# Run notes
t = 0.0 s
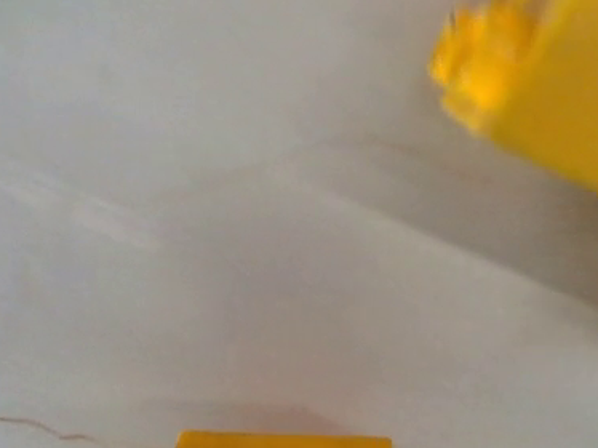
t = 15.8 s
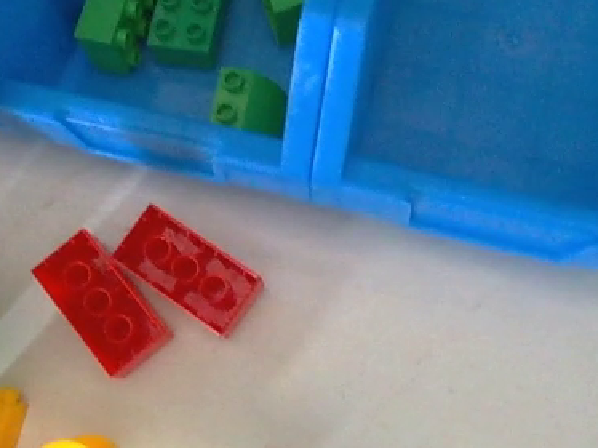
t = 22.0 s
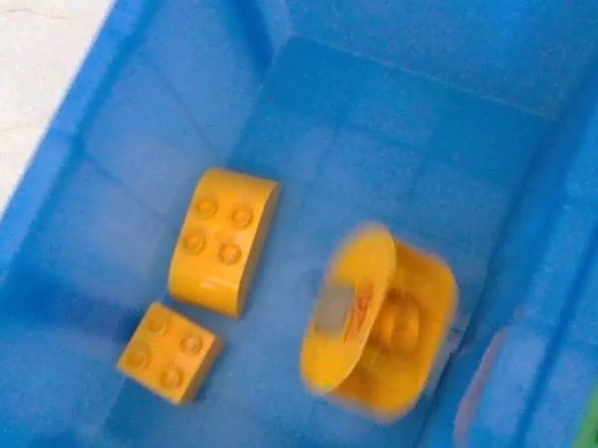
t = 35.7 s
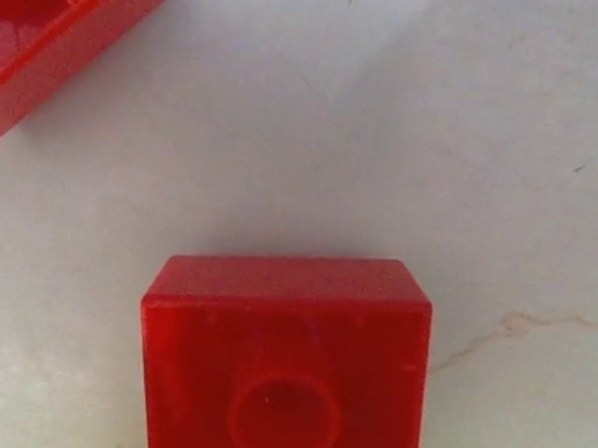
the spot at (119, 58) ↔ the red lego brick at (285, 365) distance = 48 millimetres
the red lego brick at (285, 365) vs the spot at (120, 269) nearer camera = The red lego brick at (285, 365)
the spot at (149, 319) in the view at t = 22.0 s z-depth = 256 millimetres
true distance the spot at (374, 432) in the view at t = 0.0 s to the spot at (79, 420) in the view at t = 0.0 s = 55 millimetres
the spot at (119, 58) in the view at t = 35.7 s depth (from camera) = 87 millimetres
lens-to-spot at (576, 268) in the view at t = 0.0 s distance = 101 millimetres
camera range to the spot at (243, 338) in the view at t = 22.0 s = 270 millimetres
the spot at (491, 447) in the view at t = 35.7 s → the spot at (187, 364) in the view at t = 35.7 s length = 55 millimetres
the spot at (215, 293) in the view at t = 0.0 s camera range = 105 millimetres
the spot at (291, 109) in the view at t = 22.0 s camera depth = 296 millimetres
